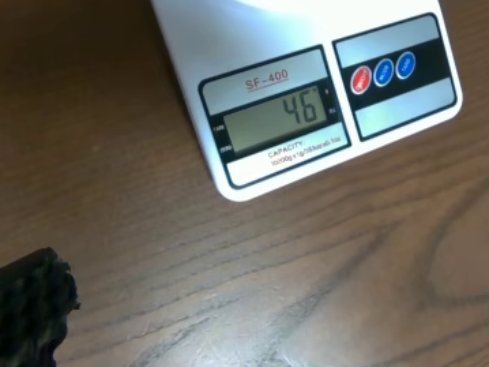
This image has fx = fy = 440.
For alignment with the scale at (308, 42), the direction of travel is right.
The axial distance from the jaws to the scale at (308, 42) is 150 millimeters.
